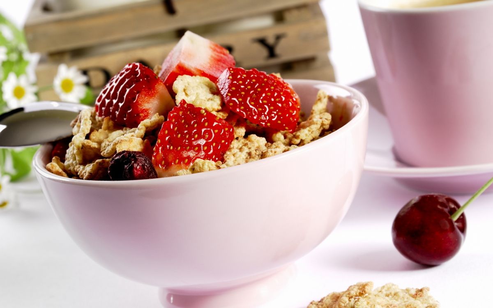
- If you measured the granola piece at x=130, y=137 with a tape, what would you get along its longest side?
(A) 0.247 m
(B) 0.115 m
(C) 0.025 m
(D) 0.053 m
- C
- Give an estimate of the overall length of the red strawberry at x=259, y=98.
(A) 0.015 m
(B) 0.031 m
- B
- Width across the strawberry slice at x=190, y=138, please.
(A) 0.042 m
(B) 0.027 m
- B
